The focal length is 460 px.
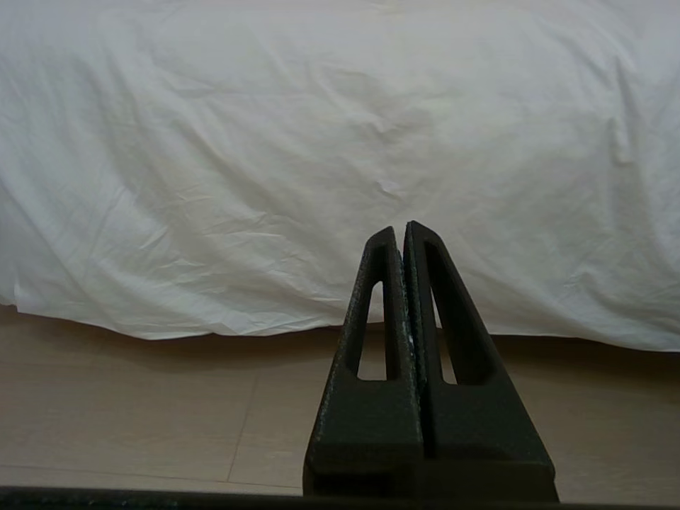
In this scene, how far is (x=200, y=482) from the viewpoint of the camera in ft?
2.360

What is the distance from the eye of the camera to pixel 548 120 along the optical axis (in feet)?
1.764

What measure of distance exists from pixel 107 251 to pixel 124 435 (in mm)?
342

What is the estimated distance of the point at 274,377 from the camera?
2.801ft

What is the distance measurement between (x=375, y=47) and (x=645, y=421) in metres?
0.740

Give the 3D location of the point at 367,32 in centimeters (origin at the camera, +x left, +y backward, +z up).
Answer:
(-3.4, -57.2, 27.3)

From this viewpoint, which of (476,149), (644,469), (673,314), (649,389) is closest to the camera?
(476,149)

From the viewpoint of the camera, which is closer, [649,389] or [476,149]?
[476,149]

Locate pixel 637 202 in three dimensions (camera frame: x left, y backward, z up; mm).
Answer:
(-363, -548, 65)

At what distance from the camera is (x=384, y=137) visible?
56.4 cm

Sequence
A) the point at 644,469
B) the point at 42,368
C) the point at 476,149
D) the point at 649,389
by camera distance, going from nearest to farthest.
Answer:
1. the point at 476,149
2. the point at 644,469
3. the point at 649,389
4. the point at 42,368

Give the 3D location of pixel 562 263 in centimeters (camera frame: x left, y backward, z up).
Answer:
(-29.1, -59.4, -1.0)

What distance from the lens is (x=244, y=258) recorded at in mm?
643

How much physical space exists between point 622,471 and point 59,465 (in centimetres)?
89.3

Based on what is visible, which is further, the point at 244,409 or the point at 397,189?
the point at 244,409

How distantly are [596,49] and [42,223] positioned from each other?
2.405ft

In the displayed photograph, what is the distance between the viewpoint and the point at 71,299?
2.330ft

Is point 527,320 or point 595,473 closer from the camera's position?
point 527,320

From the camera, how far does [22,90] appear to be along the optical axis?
607 millimetres

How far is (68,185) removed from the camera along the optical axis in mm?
621

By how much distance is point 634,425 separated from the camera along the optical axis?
75.1 centimetres

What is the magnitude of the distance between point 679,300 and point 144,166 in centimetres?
71.4

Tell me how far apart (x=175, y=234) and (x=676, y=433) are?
2.783ft
